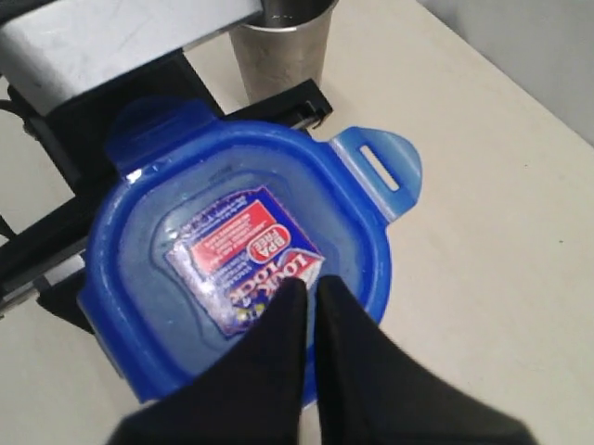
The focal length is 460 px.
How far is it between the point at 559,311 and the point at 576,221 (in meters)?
0.080

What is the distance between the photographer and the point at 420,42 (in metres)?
0.463

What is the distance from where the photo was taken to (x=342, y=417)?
0.210 ft

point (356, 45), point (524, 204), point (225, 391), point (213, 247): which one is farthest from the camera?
point (356, 45)

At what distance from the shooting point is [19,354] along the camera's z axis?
32.4 cm

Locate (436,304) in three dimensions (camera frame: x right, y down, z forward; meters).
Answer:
(0.103, 0.074, 0.338)

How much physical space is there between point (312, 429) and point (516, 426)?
0.902ft

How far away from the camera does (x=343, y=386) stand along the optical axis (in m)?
0.067

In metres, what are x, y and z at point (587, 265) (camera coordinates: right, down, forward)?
(0.222, 0.047, 0.352)

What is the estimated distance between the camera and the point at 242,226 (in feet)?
0.443

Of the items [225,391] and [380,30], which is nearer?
[225,391]

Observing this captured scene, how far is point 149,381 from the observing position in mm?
118

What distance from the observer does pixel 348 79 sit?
1.447ft

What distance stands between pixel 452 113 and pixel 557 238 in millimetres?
139

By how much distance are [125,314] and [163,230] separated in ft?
0.083

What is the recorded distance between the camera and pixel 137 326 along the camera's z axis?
0.123 meters

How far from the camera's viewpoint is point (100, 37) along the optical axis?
0.362 feet

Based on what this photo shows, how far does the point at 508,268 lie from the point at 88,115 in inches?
12.25

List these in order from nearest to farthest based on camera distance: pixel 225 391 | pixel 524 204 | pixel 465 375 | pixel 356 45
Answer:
pixel 225 391 < pixel 465 375 < pixel 524 204 < pixel 356 45

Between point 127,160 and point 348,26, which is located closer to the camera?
point 127,160

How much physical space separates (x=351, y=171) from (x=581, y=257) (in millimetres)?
292

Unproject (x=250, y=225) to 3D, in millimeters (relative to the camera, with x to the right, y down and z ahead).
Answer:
(-14, 6, 136)

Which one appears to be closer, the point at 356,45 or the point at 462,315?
the point at 462,315
